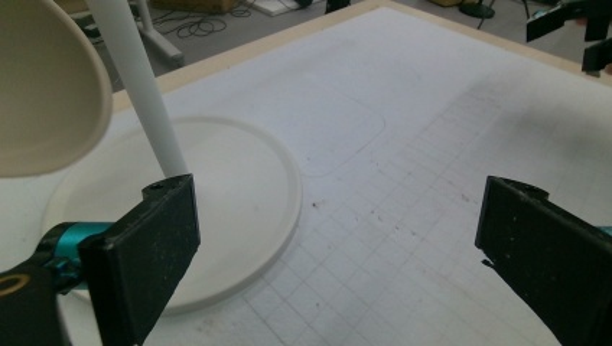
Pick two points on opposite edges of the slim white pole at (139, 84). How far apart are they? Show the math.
Physical size ≈ 1.7 cm
Endpoints: (127, 90), (154, 78)
Size in pixels = √((154 - 127)² + (90 - 78)²) = 30 px
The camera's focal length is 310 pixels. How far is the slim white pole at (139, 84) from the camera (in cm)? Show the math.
Depth = focal length × physical size / size in pixels = 310 × 1.7 / 30 = 17.6 cm
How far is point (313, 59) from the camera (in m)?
0.467
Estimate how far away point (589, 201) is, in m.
0.308
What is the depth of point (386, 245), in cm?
25.9
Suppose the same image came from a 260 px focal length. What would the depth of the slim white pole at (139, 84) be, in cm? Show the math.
Depth = focal length × physical size / size in pixels = 260 × 1.7 / 30 = 14.7 cm
